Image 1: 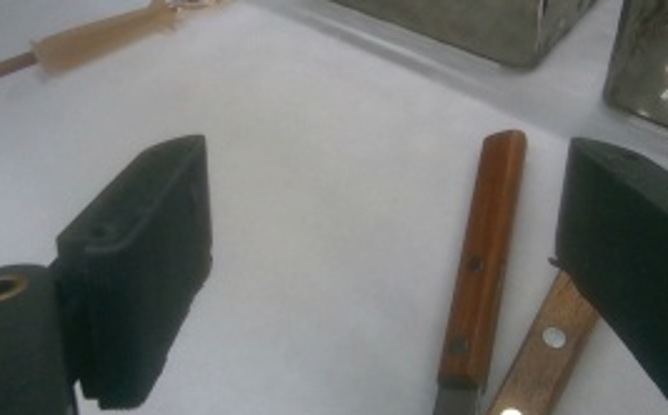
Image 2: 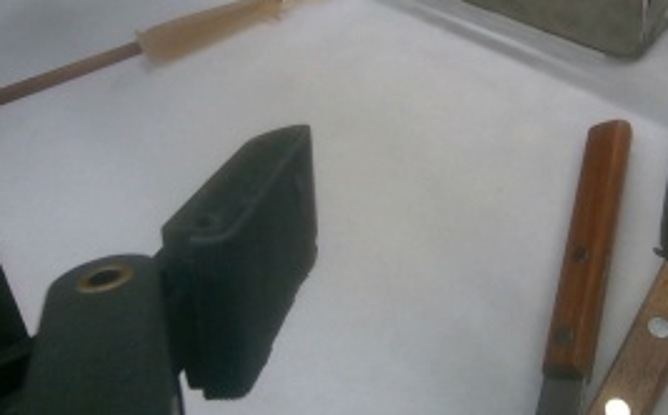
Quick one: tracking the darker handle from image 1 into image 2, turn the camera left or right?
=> Right.
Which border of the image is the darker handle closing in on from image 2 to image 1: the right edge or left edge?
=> Left edge.
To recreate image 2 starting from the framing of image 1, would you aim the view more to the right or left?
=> Left.
